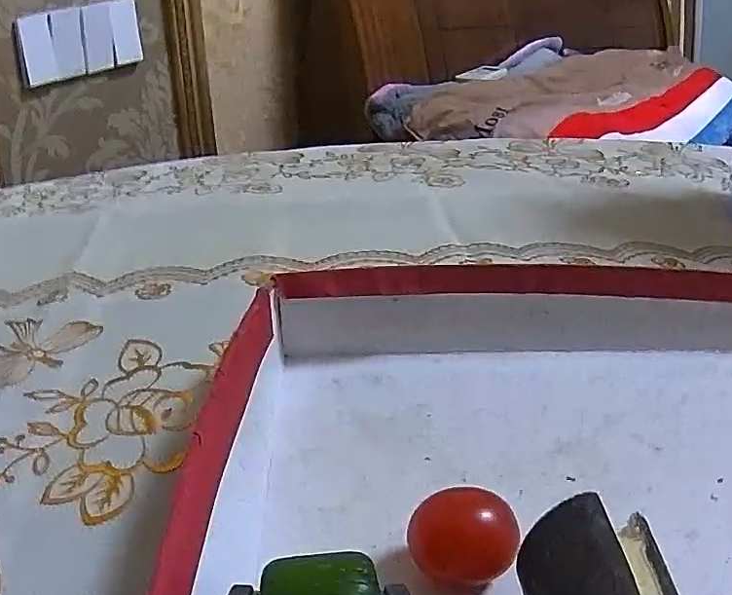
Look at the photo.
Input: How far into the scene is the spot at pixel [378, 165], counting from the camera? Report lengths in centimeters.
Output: Approximately 53.1 cm.
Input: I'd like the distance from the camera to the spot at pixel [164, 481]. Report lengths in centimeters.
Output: Approximately 21.6 cm.
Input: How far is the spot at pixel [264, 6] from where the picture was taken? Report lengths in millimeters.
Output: Approximately 1122 mm.
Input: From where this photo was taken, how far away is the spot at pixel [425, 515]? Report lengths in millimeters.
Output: Approximately 172 mm.
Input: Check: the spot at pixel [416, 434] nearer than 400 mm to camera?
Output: Yes.
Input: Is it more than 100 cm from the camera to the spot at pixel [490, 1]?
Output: Yes.
